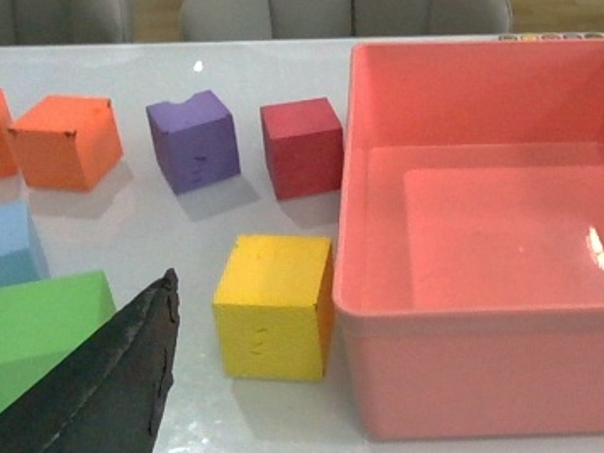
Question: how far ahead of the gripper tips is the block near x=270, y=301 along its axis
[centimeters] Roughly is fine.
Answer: 20 cm ahead.

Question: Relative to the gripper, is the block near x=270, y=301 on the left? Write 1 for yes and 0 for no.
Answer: 1

